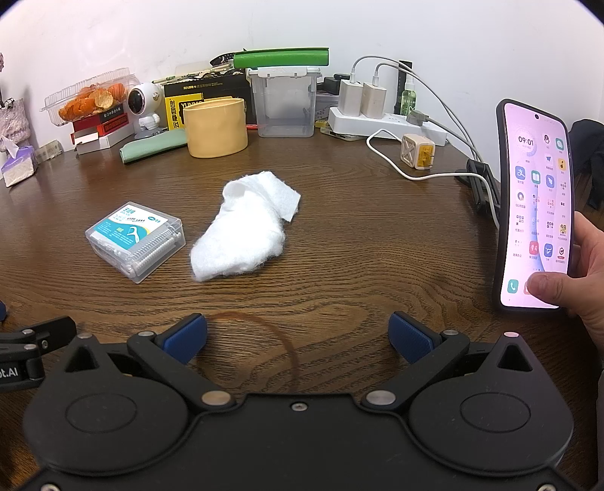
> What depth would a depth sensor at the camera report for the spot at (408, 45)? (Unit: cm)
~45.5 centimeters
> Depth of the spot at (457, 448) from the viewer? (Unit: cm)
~3.7 centimeters
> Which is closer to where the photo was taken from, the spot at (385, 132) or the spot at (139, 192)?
the spot at (139, 192)
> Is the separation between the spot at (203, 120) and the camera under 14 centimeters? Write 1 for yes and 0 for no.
0
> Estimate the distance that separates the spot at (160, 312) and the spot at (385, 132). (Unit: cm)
~41.9 centimeters
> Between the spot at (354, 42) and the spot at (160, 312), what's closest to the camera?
the spot at (160, 312)
